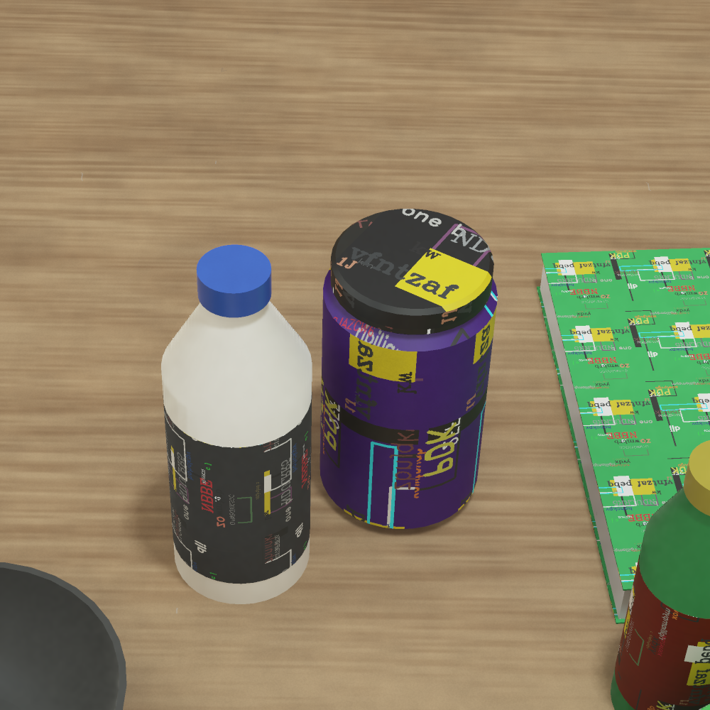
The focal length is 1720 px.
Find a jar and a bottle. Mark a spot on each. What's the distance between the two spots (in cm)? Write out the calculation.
Jar: pixel (405, 366), depth ≈ 74.1 cm
Bottle: pixel (238, 435), depth ≈ 71.1 cm
Difference across the image ≈ 7.5 cm
Depth difference = 74.1 − 71.1 = 3.0 cm
Total distance = √(difference across the image² + depth difference²) = √(7.5² + 3.0²) = 8.1 cm
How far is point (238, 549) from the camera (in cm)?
76.1
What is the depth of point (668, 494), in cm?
81.0
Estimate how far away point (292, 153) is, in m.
1.036
